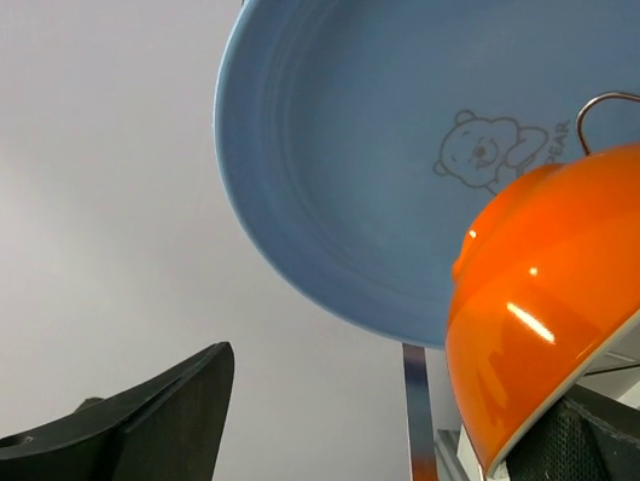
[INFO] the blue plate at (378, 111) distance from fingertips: 84 millimeters.
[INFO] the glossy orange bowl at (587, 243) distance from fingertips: 75 millimeters.
